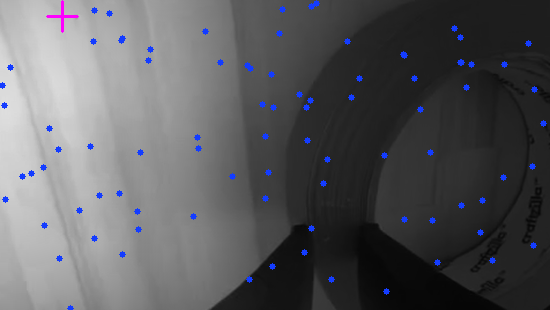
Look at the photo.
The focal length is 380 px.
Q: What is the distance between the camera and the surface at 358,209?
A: 10.1 centimeters.
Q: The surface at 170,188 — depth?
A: 11.5 centimeters.
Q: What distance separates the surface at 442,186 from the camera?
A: 13.5 centimeters.
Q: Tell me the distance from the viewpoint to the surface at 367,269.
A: 8.8 centimeters.
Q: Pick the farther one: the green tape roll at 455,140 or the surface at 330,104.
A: The green tape roll at 455,140.
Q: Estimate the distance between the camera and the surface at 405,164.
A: 13.0 centimeters.
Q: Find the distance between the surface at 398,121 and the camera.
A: 9.6 centimeters.
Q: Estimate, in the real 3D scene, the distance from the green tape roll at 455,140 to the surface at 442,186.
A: 1.8 centimeters.
